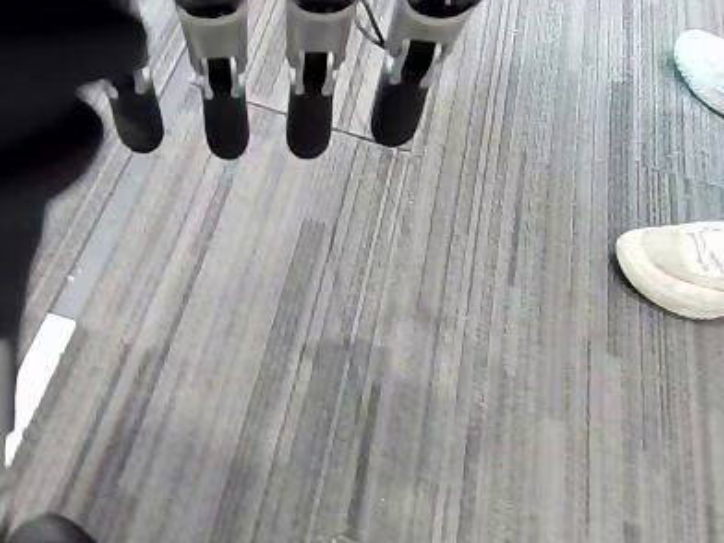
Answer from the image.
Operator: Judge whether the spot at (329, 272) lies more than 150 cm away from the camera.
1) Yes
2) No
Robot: 2
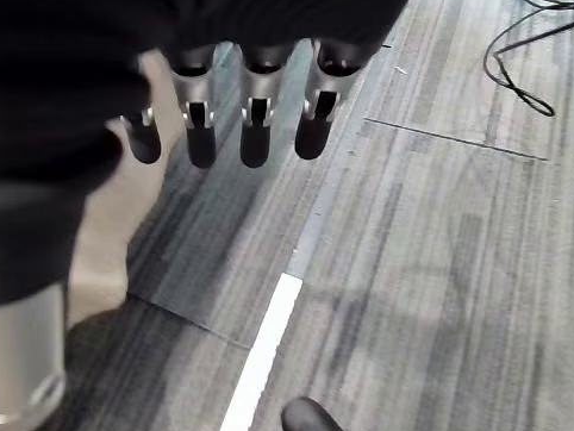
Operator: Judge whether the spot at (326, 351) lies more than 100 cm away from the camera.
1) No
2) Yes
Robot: 1
